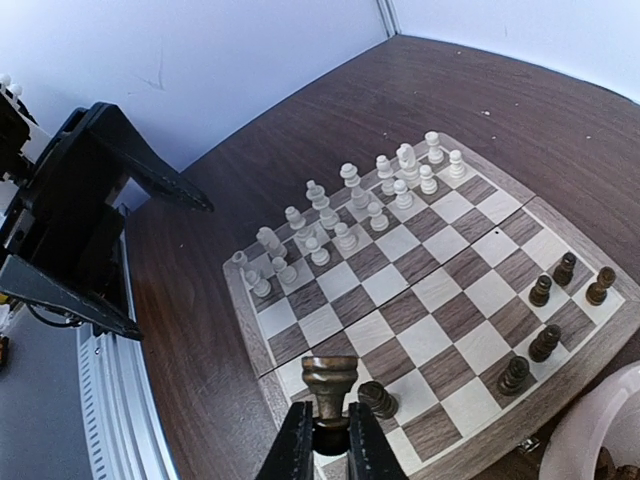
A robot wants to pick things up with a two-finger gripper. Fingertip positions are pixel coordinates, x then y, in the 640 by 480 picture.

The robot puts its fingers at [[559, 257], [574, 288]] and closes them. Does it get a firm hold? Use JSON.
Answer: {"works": true}

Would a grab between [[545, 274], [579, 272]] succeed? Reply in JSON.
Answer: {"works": true}

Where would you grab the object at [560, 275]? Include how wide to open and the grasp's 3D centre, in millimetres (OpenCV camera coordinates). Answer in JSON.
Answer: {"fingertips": [[557, 255], [571, 292]], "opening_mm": 32, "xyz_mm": [177, 27, 207]}

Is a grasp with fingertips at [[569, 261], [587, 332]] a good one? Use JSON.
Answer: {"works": false, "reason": "slips"}

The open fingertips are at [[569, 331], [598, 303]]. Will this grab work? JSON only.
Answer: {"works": false, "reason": "finger_hits_object"}

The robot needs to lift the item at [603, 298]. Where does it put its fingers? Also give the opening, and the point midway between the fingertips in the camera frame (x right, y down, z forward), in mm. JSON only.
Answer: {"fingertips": [[578, 297], [614, 284]], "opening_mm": 34, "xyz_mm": [196, 38, 187]}

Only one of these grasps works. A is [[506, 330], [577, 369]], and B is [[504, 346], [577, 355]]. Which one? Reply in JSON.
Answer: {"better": "A", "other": "blocked"}

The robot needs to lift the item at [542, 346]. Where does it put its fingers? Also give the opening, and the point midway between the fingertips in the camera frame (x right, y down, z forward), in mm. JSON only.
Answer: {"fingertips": [[503, 327], [580, 371]], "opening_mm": 63, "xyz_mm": [141, 73, 181]}

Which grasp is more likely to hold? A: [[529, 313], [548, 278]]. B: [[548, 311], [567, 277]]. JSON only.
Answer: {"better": "A", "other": "blocked"}

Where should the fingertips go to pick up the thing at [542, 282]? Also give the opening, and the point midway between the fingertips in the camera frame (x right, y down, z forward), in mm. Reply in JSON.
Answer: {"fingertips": [[515, 279], [564, 312]], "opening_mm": 45, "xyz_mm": [154, 42, 206]}

